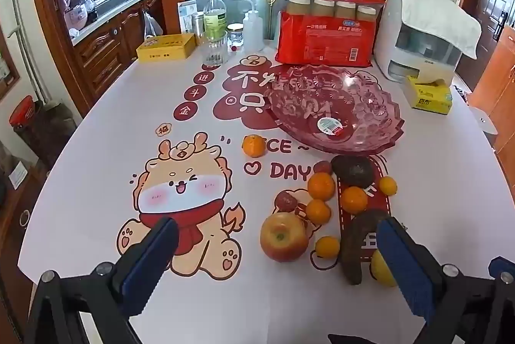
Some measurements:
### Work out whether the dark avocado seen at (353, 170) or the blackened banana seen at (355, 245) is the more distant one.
the dark avocado

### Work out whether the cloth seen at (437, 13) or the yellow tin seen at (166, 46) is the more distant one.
the yellow tin

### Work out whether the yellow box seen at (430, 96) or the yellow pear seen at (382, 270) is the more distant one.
the yellow box

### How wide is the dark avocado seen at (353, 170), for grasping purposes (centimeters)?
around 4.9 cm

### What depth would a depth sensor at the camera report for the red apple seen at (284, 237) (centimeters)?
around 28.4 cm

